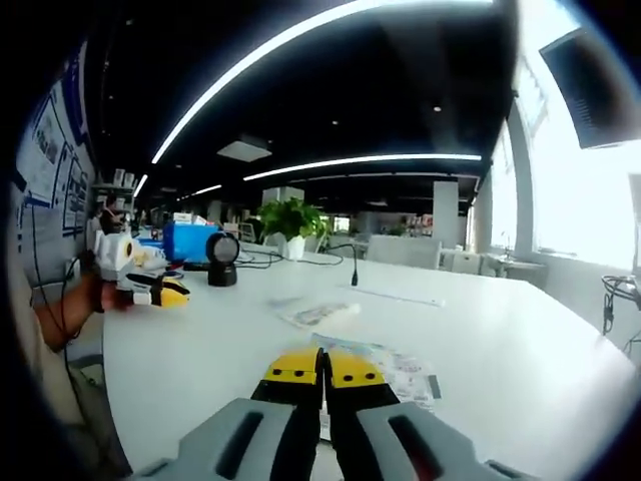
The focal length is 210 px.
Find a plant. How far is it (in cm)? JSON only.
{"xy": [292, 217], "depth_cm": 99.6}
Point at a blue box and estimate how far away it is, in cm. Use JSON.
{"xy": [183, 239], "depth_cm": 67.8}
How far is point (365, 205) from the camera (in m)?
5.256
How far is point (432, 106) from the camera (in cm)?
220.8
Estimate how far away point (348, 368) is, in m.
0.086
